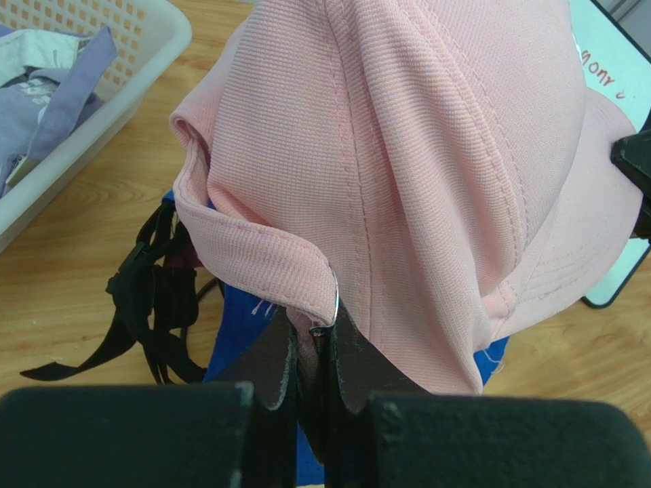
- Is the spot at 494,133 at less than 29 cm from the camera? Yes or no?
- yes
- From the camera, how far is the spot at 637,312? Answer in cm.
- Somewhere near 60.1 cm.
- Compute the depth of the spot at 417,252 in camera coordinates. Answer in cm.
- 12.9 cm.
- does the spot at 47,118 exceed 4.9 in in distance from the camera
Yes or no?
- yes
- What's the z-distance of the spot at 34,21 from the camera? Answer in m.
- Close to 0.402 m.
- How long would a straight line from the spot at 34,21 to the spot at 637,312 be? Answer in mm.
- Estimated: 784 mm.
